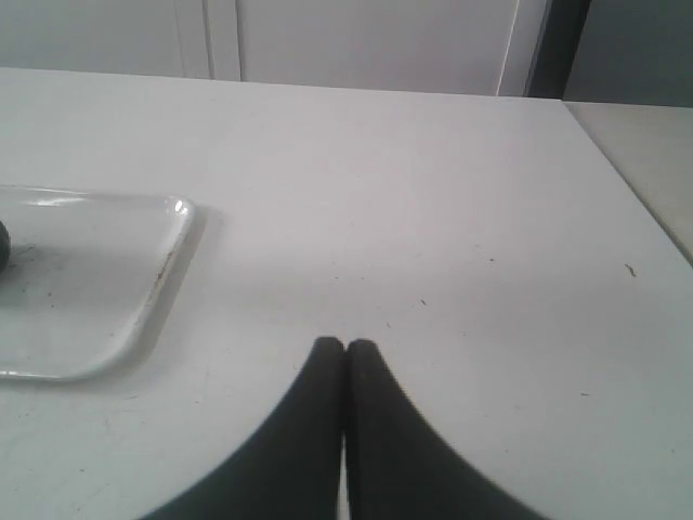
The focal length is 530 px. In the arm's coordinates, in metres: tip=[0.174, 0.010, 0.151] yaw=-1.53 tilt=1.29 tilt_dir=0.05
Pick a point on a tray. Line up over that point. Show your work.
Tray: at (131, 304)
Going straight down, the gripper lands: below the image
Offset right in the image: about -0.138 m
Offset up in the image: about 0.180 m
Image right, in the arm's axes = (cos(yaw), sin(yaw)) = (cos(-1.53), sin(-1.53)) = (0.041, -0.999)
Image up, in the arm's axes = (-sin(yaw), cos(yaw)) = (0.999, 0.041)
Move = offset right * image right + offset up * image up = -0.138 * (0.041, -0.999) + 0.180 * (0.999, 0.041) = (0.174, 0.145) m
Target = tip + move = (0.174, 0.010) + (0.174, 0.145) = (0.348, 0.155) m
Length of the move = sqrt(0.174^2 + 0.145^2) = 0.226 m
Lined up already (within 0.02 m)? 0.226 >= 0.02, so no
